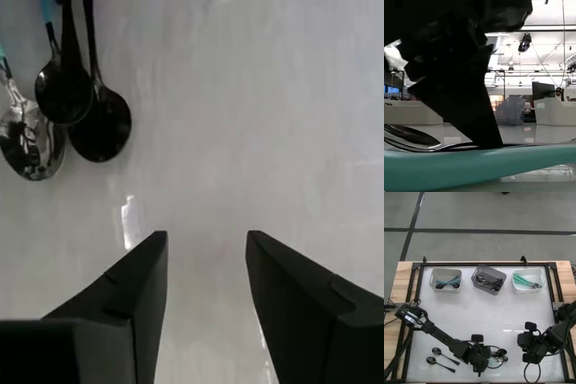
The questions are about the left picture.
Wrist camera up/down from the gripper's centerline toward the spoon bowls @ (72, 107): up
the spoon bowls @ (72, 107) side relative to gripper (left/right): left
